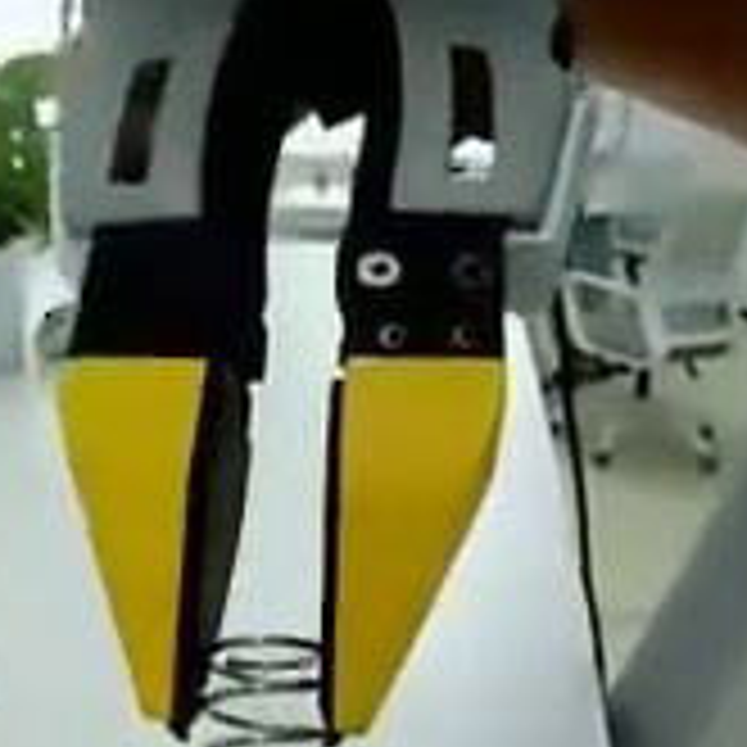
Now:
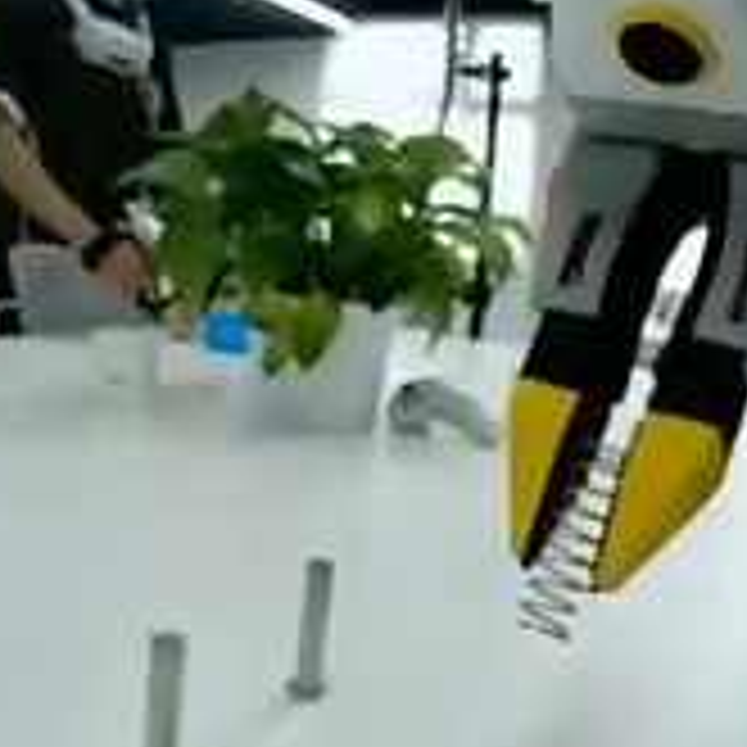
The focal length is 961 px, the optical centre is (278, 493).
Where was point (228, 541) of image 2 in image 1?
out of view
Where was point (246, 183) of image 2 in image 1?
out of view
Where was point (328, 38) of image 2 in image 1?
out of view
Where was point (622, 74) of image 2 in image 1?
moved
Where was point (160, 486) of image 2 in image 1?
out of view
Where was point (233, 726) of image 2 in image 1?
out of view
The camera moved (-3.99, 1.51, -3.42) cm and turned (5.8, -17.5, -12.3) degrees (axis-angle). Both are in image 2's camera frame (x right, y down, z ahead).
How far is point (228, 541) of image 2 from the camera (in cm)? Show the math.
Match in image 1: out of view, so can't triangulate
Estimated depth ≈ 58.7 cm
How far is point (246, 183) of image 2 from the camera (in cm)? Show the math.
Match in image 1: out of view, so can't triangulate
Estimated depth ≈ 83.3 cm
